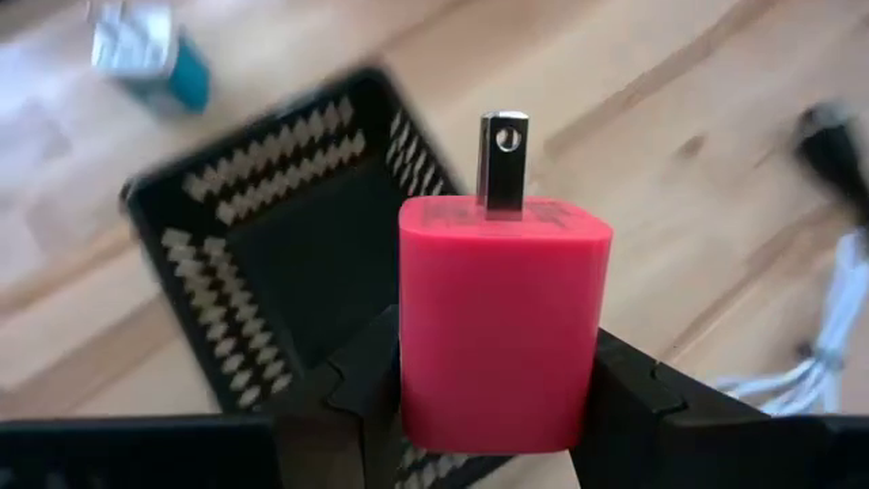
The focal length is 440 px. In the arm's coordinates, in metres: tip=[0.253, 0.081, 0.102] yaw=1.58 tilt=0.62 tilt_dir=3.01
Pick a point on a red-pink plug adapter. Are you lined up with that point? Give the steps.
Red-pink plug adapter: at (504, 326)
Spot straight below the gripper: (479, 327)
Offset right in the picture ≈ -0.003 m
Offset up in the picture ≈ -0.004 m
Picture right, in the arm's axes = (cos(yaw), sin(yaw)) = (cos(1.58), sin(1.58)) = (-0.009, 1.000)
Picture up, in the arm's axes = (-sin(yaw), cos(yaw)) = (-1.000, -0.009)
Move = offset right * picture right + offset up * picture up = -0.003 * (-0.009, 1.000) + (-0.004) * (-1.000, -0.009) = (0.004, -0.003) m
New position = tip + move = (0.253, 0.081) + (0.004, -0.003) = (0.257, 0.078) m
Distance to move = sqrt(0.004^2 + (-0.003)^2) = 0.005 m
Lined up (within 0.02 m)? 0.005 < 0.02, so yes
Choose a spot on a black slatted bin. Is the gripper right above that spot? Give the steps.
Black slatted bin: at (292, 258)
Spot straight below the gripper: (479, 327)
Offset right in the picture ≈ -0.082 m
Offset up in the picture ≈ 0.052 m
Picture right, in the arm's axes = (cos(yaw), sin(yaw)) = (cos(1.58), sin(1.58)) = (-0.009, 1.000)
Picture up, in the arm's axes = (-sin(yaw), cos(yaw)) = (-1.000, -0.009)
Move = offset right * picture right + offset up * picture up = -0.082 * (-0.009, 1.000) + 0.052 * (-1.000, -0.009) = (-0.051, -0.082) m
New position = tip + move = (0.253, 0.081) + (-0.051, -0.082) = (0.202, -0.001) m
Distance to move = sqrt((-0.051)^2 + (-0.082)^2) = 0.097 m
Lined up (within 0.02 m)? 0.097 >= 0.02, so no
